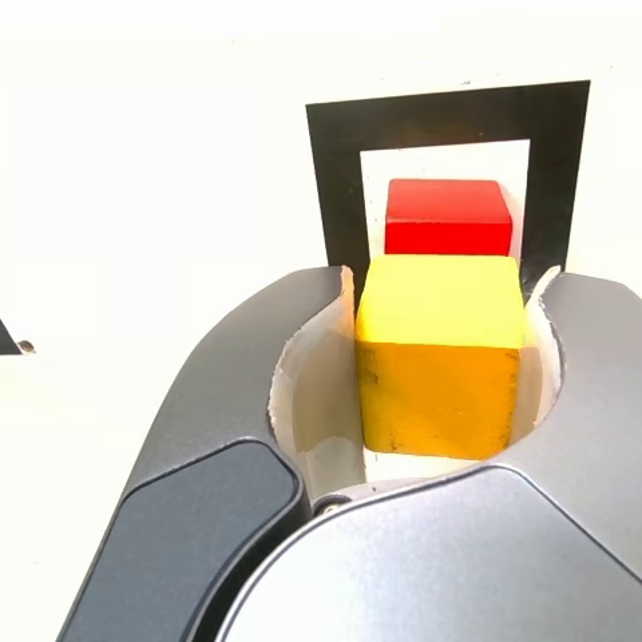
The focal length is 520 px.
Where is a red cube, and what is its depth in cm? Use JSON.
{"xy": [434, 217], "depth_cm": 16.6}
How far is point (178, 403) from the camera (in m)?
0.083
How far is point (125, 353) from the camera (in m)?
0.263
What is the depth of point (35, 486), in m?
0.337
